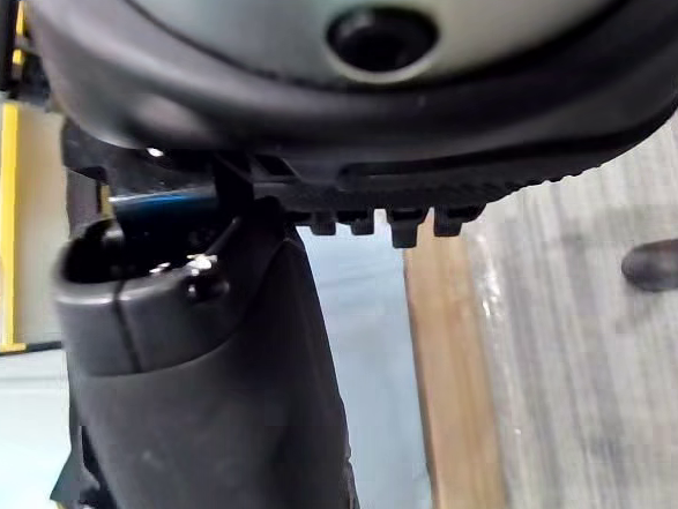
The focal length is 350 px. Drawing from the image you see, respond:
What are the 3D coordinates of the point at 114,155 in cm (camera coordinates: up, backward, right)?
(1.7, -6.2, -3.9)

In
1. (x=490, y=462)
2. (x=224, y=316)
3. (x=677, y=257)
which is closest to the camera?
(x=224, y=316)

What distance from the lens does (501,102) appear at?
0.176ft

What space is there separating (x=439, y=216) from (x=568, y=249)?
1.953 feet

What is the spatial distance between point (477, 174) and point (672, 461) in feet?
2.294

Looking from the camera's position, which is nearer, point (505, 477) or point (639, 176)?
point (639, 176)

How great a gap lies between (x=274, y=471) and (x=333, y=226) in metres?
0.063

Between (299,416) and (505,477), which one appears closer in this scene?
(299,416)

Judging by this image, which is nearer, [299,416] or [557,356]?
[299,416]

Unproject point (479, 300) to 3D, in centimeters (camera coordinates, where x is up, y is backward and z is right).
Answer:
(-9.5, -69.5, 28.5)

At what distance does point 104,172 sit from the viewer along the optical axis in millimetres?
65

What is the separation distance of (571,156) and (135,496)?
0.332 ft

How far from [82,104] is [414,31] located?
0.053 meters

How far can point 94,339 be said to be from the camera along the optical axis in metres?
0.052

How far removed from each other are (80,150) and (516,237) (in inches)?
26.89

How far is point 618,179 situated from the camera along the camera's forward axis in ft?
1.727

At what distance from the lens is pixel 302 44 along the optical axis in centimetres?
4.8

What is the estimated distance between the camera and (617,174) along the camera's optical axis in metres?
0.528

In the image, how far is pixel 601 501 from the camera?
1.790 ft

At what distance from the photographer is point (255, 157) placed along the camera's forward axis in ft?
0.206

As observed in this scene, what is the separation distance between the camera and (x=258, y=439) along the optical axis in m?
0.060

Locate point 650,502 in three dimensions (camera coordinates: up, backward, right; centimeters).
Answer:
(-38.1, -49.7, 47.8)

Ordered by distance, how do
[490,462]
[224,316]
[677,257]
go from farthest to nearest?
[490,462] > [677,257] > [224,316]
